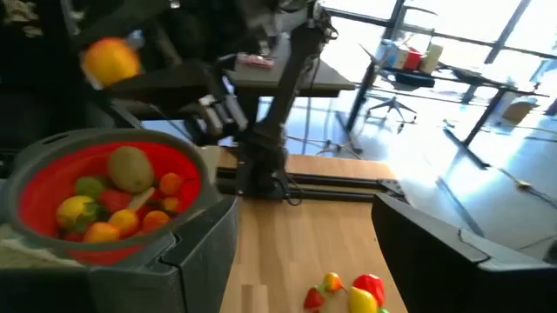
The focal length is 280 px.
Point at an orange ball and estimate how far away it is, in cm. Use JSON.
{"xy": [110, 62], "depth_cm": 17.9}
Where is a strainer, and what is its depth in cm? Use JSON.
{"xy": [52, 161], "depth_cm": 33.3}
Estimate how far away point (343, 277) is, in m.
0.536
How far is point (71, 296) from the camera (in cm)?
3.4
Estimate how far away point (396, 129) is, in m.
3.147
